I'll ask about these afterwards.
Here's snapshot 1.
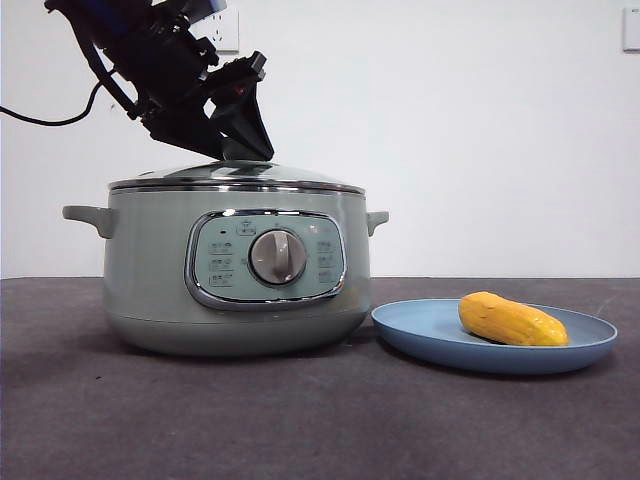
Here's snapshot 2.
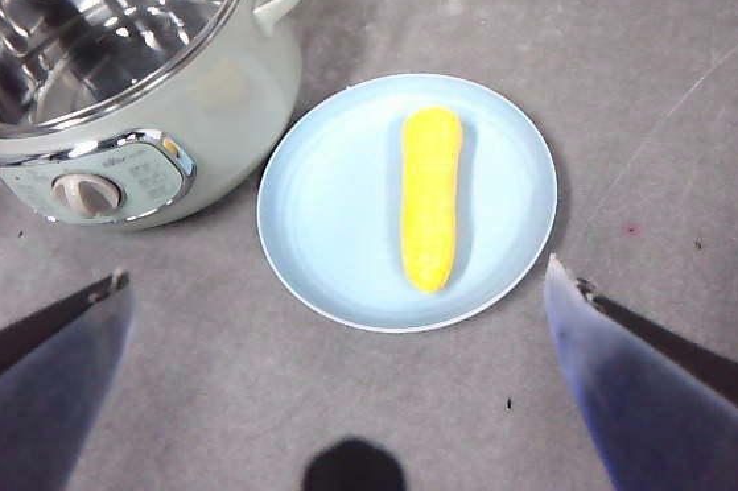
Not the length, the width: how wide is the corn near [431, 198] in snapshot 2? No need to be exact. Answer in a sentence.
The physical width of the corn near [431, 198] in snapshot 2 comes out to 3 centimeters.
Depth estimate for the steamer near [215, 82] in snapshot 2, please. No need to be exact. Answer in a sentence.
The photo places the steamer near [215, 82] in snapshot 2 at a depth of 37 centimeters.
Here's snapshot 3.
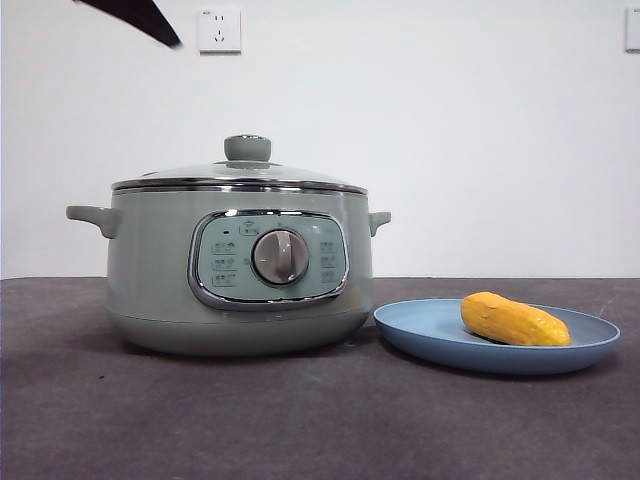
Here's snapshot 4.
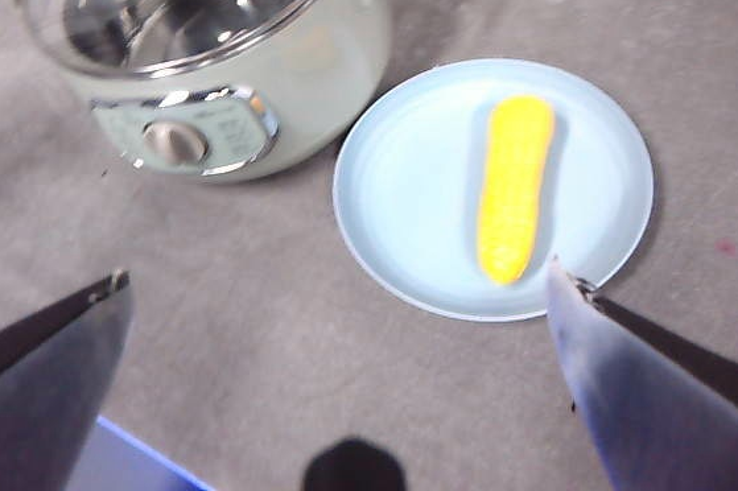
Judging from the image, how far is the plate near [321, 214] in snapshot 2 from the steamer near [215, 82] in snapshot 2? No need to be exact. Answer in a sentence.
The plate near [321, 214] in snapshot 2 and the steamer near [215, 82] in snapshot 2 sit about 12 centimeters from each other.
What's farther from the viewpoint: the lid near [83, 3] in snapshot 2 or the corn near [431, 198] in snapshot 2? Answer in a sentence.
Of the lid near [83, 3] in snapshot 2 and the corn near [431, 198] in snapshot 2, the one sitting further away is the lid.
